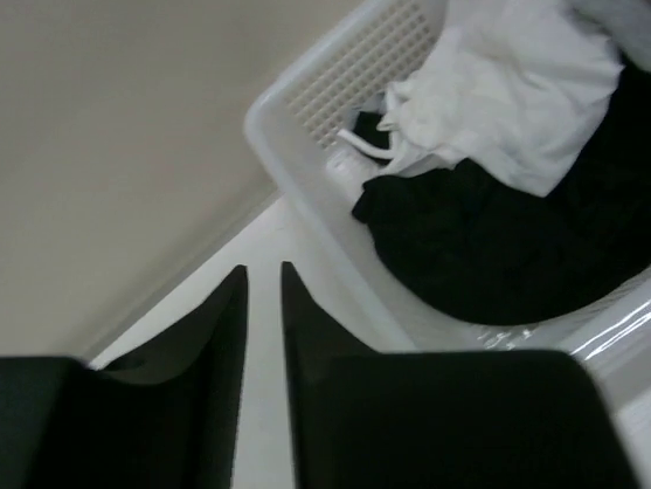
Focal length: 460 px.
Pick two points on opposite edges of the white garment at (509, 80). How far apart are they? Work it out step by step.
True size ~ 13.6 cm
Opposite edges: (453, 166), (563, 0)
Apparent size = sqrt((563 - 453)**2 + (166 - 0)**2) = 199 px
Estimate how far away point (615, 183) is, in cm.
31.0
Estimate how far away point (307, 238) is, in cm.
48.8
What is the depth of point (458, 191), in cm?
34.8
